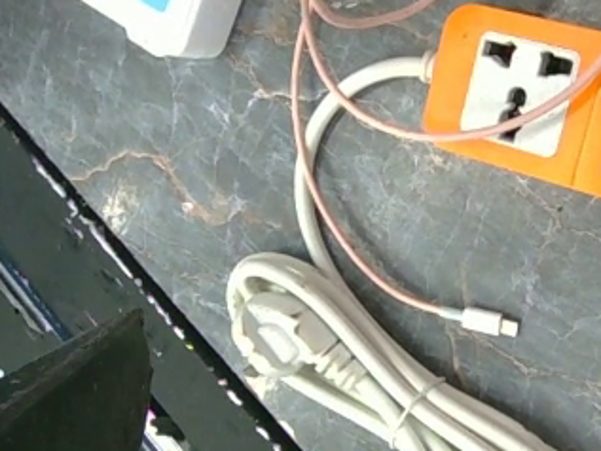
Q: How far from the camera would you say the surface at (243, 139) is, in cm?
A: 35.7 cm.
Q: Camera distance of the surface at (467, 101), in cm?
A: 26.4 cm.
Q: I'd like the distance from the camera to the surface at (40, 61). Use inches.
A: 16.6 in.
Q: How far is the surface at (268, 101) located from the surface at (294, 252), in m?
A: 0.065 m.
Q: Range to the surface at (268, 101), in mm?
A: 348 mm.
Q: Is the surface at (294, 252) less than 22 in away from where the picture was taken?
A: Yep.
